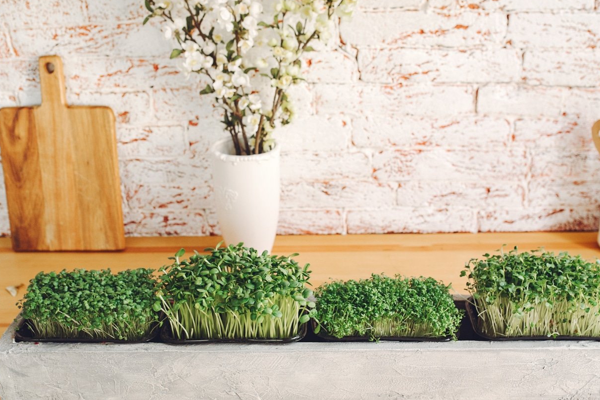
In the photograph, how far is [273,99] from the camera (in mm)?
1578

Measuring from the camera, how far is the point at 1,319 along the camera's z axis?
1387 mm

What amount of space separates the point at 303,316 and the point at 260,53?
0.73 metres

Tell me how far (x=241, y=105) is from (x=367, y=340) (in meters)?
0.61

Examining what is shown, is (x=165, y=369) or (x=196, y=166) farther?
(x=196, y=166)

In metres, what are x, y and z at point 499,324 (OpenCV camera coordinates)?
(0.34, 0.21, 1.11)

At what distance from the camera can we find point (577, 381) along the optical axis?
3.50ft

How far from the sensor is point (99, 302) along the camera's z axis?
1.06m

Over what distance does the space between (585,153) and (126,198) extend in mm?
1210

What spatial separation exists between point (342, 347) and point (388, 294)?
0.41ft

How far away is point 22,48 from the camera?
1585 millimetres

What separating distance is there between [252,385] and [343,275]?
1.59ft

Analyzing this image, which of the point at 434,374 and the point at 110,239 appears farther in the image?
the point at 110,239

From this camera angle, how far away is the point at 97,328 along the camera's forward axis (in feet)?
3.52

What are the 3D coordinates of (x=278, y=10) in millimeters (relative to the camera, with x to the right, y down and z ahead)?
(-45, -406, 1366)

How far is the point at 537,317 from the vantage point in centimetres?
110

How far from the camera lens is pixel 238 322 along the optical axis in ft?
3.54

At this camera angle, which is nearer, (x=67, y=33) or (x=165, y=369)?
(x=165, y=369)

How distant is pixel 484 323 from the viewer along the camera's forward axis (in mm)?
1113

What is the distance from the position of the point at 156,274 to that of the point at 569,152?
1.09 metres

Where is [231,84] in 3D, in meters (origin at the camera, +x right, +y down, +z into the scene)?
(-0.15, -0.25, 1.40)
